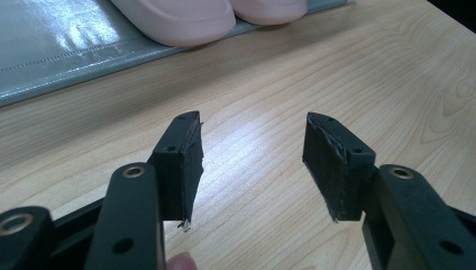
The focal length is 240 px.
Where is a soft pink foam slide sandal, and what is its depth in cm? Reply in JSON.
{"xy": [181, 23], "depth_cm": 19.2}
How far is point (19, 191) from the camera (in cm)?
13.5
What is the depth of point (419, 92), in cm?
29.1
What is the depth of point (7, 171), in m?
0.139
